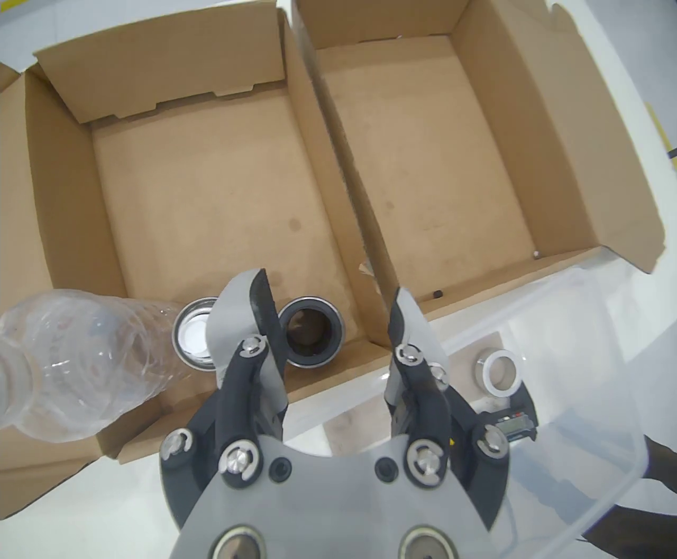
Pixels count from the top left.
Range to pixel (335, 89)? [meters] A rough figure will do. around 0.27 m
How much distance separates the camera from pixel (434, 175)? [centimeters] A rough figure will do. around 28 cm
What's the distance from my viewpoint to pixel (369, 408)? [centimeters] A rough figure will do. around 25 cm
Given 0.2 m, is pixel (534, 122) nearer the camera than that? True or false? false
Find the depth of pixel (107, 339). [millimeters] around 103 mm
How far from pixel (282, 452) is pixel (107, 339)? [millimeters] around 94 mm
